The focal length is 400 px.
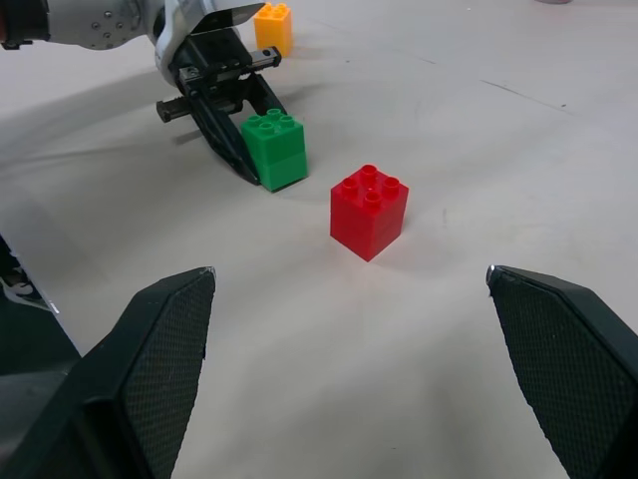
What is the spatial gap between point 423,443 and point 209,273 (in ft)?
0.350

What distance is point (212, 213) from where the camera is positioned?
24.7 cm

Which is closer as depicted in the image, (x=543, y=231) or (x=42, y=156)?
(x=543, y=231)

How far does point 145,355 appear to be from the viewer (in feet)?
0.203

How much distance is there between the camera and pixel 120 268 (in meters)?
0.220

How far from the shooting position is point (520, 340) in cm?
8.6

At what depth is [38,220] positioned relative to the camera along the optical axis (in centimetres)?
24.8

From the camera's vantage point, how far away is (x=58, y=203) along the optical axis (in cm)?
25.9

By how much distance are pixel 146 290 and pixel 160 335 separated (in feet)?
0.042

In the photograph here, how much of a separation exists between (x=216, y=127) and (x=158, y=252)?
89mm

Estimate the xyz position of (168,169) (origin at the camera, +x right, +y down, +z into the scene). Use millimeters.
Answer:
(-101, -49, 279)

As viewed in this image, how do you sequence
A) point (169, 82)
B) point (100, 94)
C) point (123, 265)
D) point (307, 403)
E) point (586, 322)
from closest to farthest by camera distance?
point (586, 322) → point (307, 403) → point (123, 265) → point (169, 82) → point (100, 94)

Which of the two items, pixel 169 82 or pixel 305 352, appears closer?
pixel 305 352

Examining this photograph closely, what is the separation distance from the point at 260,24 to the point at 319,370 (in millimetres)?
336

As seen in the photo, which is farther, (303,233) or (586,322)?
(303,233)

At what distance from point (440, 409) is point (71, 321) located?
7.00 inches

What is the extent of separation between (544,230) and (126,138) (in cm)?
29.9

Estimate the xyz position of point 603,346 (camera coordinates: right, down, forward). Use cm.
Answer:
(4.6, 1.7, 6.3)

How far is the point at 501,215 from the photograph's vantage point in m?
0.239

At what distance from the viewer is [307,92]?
0.349 m

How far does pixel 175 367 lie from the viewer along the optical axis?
7.4 centimetres

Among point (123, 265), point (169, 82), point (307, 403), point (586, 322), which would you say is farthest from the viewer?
point (169, 82)

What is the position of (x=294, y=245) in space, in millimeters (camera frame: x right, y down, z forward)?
(-11, 4, 228)
